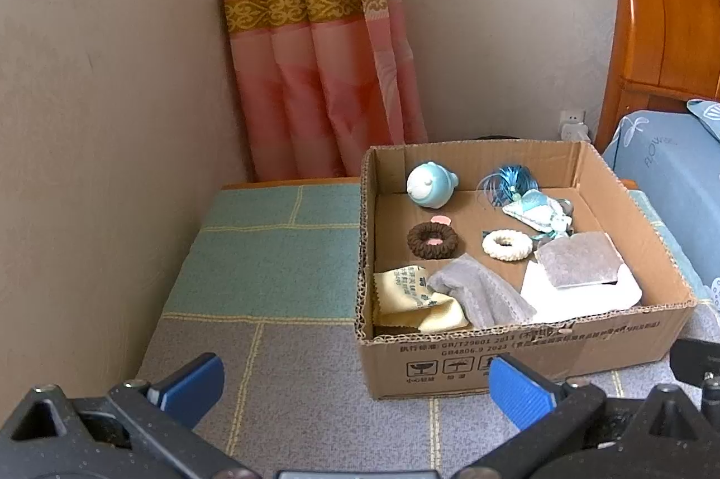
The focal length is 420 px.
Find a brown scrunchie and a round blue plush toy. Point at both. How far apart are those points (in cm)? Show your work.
Brown scrunchie: at (433, 239), depth ≈ 39.7 cm
Round blue plush toy: at (432, 186), depth ≈ 40.5 cm
Difference in the image plane ≈ 5.3 cm
Depth difference = 40.5 - 39.7 = 0.8 cm
Total distance = √(difference in the image plane² + depth difference²) = √(5.3² + 0.8²) = 5.4 cm
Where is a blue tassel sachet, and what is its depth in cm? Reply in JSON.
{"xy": [529, 206], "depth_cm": 39.5}
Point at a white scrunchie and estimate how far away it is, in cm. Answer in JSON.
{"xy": [507, 245], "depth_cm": 37.9}
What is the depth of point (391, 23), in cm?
70.0
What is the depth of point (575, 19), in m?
0.904
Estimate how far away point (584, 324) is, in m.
0.237
